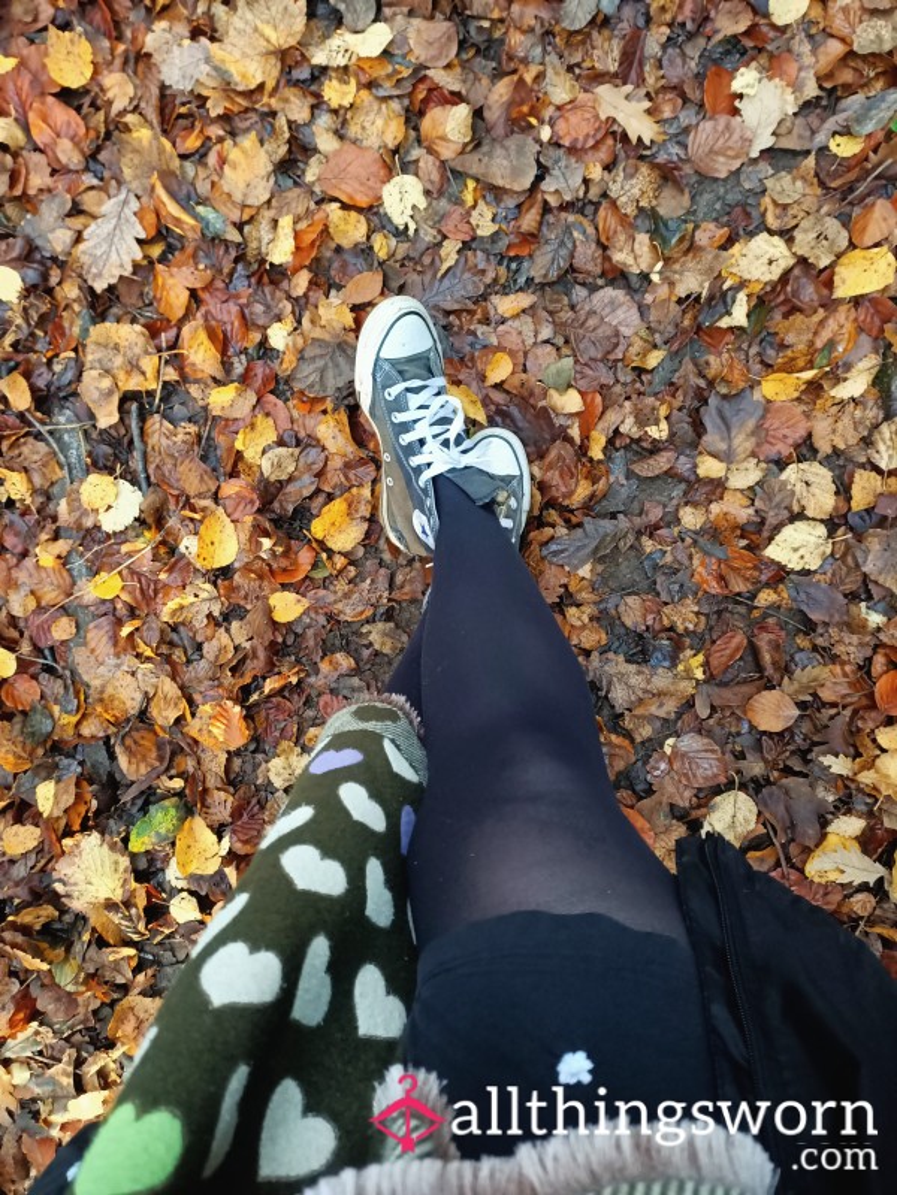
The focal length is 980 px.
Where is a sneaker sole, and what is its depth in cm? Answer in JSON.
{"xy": [367, 362], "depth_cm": 96.7}
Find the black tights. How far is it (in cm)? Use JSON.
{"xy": [510, 755], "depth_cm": 73.6}
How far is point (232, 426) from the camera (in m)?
0.993
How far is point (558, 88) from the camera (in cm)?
93.2
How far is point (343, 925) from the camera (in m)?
0.614
